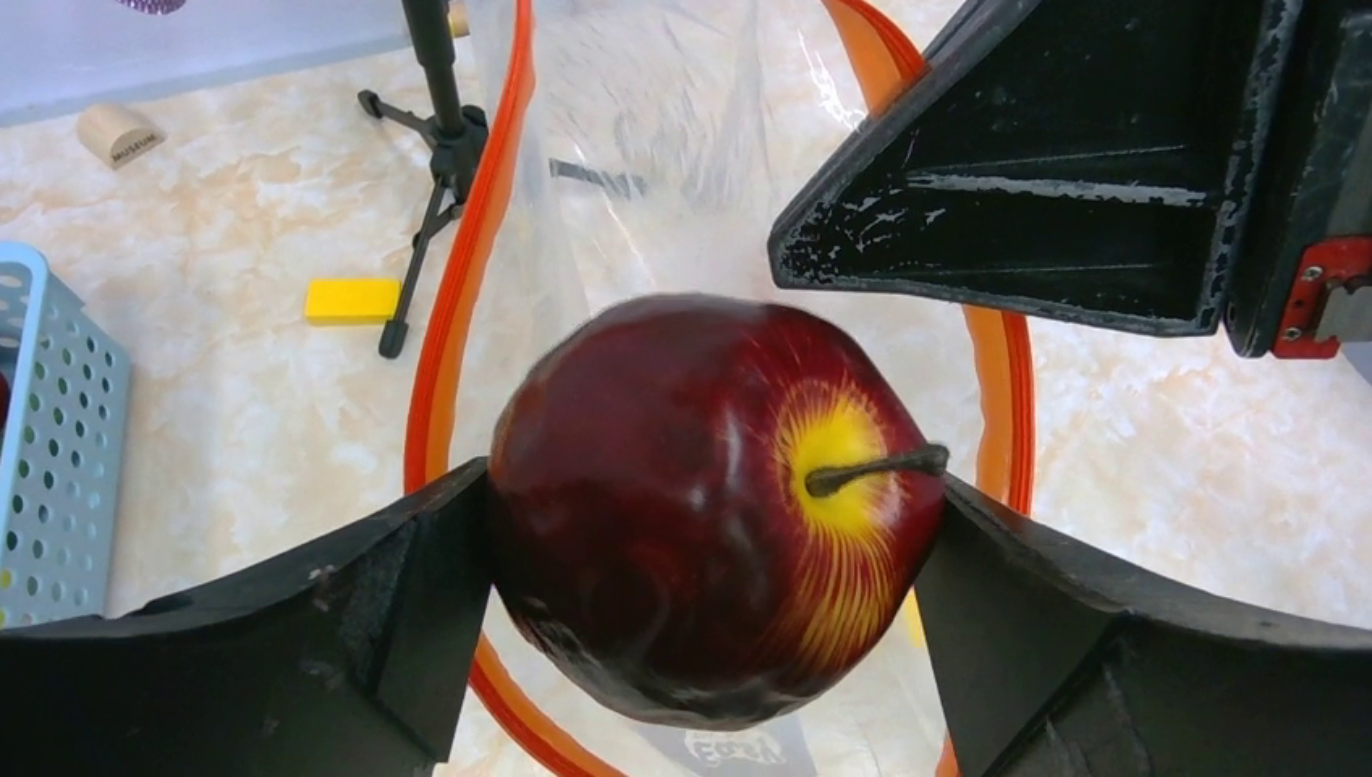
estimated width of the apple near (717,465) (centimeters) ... 7.0
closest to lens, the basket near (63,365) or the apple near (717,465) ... apple
